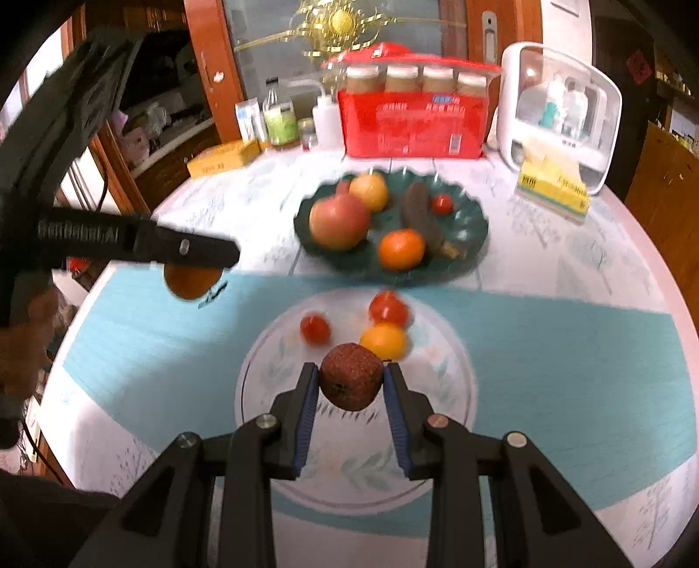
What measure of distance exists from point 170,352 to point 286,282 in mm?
157

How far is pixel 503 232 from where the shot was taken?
0.307 metres

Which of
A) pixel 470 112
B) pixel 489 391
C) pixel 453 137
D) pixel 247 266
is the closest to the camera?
pixel 489 391

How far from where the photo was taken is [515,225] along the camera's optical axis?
12.44 inches

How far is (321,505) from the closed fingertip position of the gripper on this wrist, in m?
0.115

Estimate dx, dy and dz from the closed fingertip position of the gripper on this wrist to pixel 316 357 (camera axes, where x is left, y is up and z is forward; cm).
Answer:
(3.0, -1.3, 9.9)

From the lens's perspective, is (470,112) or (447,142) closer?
(470,112)

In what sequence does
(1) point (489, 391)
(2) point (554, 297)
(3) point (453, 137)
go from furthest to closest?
(3) point (453, 137) → (2) point (554, 297) → (1) point (489, 391)

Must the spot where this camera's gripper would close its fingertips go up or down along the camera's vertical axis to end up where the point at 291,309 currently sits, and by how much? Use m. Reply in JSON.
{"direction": "up", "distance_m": 0.028}

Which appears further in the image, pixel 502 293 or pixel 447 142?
pixel 447 142

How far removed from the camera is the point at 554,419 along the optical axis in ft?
0.528

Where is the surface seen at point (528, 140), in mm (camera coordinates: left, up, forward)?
(-311, 279, 328)

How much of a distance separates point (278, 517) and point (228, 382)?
128 millimetres

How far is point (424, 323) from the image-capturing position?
0.778 ft

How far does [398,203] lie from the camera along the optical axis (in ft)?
1.141

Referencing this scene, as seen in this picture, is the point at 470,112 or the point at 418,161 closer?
the point at 470,112

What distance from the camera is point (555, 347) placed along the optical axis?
20.1cm

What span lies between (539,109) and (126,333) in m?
0.835

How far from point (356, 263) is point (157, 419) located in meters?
0.269

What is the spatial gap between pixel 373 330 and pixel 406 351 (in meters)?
0.038

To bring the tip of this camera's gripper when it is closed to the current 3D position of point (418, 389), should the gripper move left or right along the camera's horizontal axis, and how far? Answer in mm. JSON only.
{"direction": "right", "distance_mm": 53}

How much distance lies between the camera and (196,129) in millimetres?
1268

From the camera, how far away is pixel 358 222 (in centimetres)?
27.3

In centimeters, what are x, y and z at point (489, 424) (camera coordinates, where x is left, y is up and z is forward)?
(-10.8, -9.7, 17.3)

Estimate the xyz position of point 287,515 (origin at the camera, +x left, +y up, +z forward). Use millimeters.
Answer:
(47, -158, 145)

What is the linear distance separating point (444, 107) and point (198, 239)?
0.467 meters

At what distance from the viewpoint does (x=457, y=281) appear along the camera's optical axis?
0.265m
